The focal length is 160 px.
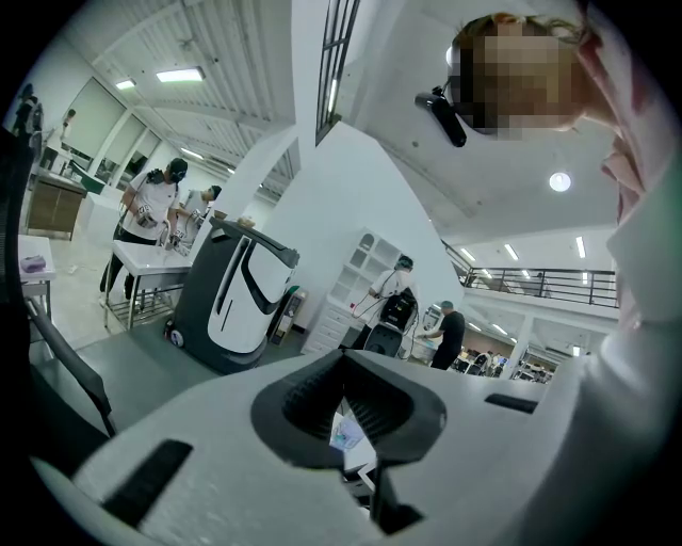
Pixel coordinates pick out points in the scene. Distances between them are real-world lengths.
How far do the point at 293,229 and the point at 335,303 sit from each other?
123.9 centimetres

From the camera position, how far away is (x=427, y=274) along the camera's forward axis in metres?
2.730

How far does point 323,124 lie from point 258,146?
1816 mm

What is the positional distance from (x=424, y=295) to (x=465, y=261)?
3.700m

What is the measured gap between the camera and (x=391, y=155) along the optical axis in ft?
15.728

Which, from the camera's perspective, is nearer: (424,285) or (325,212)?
(325,212)

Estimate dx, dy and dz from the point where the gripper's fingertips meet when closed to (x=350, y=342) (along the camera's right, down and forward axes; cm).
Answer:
(11.8, 85.9, 182.0)

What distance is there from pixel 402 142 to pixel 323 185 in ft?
13.207

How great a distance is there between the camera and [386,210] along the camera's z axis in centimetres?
252.5

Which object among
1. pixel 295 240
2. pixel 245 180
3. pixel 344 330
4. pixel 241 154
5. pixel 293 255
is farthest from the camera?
pixel 241 154

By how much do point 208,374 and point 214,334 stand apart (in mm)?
318

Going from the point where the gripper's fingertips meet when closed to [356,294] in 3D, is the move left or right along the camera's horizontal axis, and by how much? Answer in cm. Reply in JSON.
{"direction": "right", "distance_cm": 22.6}

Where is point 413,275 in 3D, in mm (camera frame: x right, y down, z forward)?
(1288, 82, 2652)

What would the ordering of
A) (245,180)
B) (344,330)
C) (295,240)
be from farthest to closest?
(295,240) > (344,330) > (245,180)

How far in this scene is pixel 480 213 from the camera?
15.902ft

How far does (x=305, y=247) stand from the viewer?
2310mm

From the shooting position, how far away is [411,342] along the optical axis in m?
2.373

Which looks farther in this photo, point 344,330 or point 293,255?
point 344,330

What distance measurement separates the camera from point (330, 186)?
7.766 feet

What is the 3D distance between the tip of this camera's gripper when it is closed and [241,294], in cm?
104.5

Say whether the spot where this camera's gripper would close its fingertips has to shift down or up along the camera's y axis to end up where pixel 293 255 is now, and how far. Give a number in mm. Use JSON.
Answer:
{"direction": "up", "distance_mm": 173}

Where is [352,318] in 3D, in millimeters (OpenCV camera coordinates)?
(146, 571, 1883)

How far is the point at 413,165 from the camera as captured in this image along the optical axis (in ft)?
15.528

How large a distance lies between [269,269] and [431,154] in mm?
5767

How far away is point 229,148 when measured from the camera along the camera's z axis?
2.862 m

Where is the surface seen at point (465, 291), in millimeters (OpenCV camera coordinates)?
(4247, 705, 4632)

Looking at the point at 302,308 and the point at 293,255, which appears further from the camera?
the point at 302,308
